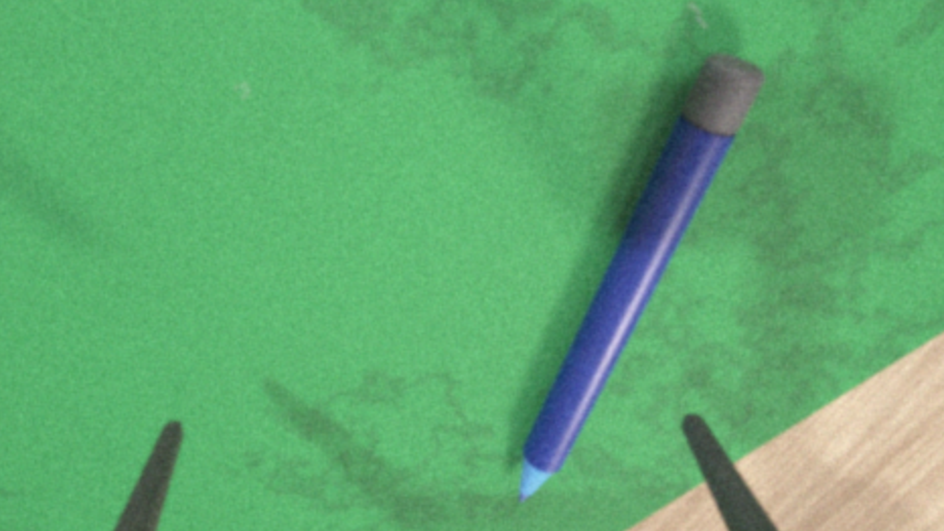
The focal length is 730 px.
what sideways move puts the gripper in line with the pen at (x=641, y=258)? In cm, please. 4.3cm to the right
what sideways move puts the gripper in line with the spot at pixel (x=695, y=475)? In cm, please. 7.6cm to the right
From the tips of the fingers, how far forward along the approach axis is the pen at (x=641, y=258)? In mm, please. 19mm
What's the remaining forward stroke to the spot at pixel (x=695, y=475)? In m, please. 0.032m
